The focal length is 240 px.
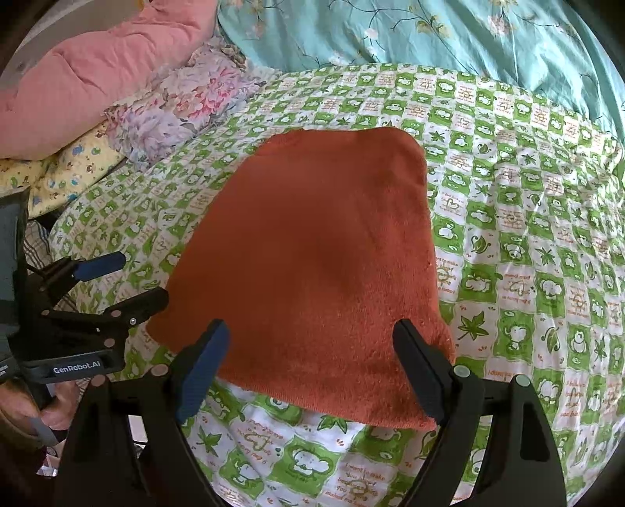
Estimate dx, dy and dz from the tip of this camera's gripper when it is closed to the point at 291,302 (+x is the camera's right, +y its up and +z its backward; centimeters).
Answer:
(-1.3, 0.7, -2.3)

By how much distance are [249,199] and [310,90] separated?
35.4 centimetres

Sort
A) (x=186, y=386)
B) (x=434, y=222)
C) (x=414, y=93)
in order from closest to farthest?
1. (x=186, y=386)
2. (x=434, y=222)
3. (x=414, y=93)

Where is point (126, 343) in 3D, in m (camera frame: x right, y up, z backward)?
(-0.202, -0.095, -0.195)

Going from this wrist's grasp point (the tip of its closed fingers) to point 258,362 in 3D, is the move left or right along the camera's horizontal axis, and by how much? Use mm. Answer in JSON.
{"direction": "left", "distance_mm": 33}

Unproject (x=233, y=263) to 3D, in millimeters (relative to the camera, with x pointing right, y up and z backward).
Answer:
(-59, -5, -181)

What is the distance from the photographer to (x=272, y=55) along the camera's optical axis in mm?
445

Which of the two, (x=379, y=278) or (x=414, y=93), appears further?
(x=414, y=93)

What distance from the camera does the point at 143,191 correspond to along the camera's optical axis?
1.242ft

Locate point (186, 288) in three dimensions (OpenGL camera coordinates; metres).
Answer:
(-0.099, -0.025, -0.173)

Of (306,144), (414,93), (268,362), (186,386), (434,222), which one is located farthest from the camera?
(414,93)

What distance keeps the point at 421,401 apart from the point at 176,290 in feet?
0.603

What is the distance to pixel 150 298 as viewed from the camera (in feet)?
0.360

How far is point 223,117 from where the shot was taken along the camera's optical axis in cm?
47.7

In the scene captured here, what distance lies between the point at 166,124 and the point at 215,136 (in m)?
0.138

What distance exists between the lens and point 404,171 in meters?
0.200

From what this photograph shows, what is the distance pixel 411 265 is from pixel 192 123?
1.786 ft

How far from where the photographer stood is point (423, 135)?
0.297 metres

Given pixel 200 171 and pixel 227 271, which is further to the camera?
pixel 200 171

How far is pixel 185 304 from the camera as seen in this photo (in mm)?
165

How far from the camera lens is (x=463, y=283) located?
0.585 ft

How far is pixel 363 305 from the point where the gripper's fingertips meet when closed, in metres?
0.035

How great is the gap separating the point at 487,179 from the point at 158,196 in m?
0.512

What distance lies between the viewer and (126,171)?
0.428 m

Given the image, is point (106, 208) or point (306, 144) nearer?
point (306, 144)

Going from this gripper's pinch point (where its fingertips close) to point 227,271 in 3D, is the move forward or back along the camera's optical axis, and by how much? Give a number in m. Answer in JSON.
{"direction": "forward", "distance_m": 0.047}

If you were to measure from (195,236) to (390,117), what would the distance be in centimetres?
33.1
